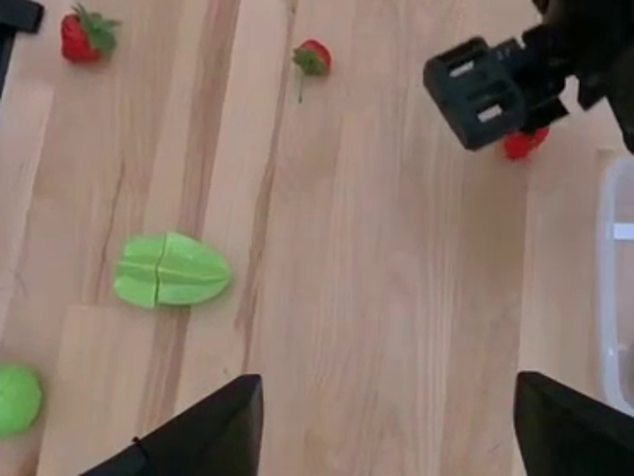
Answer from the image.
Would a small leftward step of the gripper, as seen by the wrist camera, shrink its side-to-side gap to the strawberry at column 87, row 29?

yes

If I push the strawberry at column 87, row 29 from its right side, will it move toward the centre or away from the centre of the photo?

away from the centre

